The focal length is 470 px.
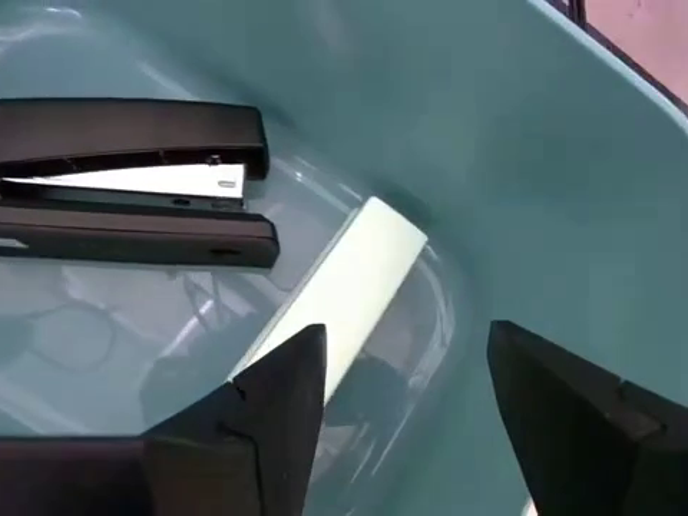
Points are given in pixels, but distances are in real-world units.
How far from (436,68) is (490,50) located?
19mm

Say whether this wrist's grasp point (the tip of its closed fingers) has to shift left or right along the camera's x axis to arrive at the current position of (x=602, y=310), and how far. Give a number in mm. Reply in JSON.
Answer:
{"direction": "right", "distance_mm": 68}

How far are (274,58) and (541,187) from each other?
0.362 feet

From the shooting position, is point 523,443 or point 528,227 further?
point 528,227

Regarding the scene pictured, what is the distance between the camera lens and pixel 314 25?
0.158m

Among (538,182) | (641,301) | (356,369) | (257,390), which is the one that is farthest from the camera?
(356,369)

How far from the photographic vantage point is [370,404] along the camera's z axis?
0.652ft

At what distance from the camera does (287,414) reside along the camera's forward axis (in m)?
0.071

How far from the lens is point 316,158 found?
206 millimetres

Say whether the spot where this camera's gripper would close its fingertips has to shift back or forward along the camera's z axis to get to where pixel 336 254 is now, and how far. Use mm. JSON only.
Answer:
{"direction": "forward", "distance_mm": 61}

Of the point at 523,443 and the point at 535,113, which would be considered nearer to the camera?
the point at 523,443

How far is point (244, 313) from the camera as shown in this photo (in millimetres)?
195

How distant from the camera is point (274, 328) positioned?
15.9cm

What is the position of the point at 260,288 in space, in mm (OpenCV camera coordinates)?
(-35, 13, 198)

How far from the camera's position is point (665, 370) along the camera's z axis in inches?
4.82

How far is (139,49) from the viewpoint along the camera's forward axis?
0.208 m

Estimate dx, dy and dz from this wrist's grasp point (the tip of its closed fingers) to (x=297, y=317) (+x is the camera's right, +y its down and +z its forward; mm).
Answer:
(-31, 1, 51)

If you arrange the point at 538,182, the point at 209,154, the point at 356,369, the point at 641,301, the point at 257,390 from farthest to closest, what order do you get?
1. the point at 356,369
2. the point at 209,154
3. the point at 538,182
4. the point at 641,301
5. the point at 257,390

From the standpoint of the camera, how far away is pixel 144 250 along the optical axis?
0.177 meters

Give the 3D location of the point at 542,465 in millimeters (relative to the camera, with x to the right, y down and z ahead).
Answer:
(35, 36, 79)

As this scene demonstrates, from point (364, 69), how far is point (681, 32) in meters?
1.764

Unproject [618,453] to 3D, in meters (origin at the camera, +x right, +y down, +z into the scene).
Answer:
(0.036, 0.026, 0.059)

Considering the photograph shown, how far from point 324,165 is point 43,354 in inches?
5.29

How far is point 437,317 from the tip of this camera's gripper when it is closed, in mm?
106

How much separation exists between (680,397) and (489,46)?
4.30 inches

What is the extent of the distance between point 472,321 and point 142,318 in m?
0.140

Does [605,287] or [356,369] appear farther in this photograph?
[356,369]
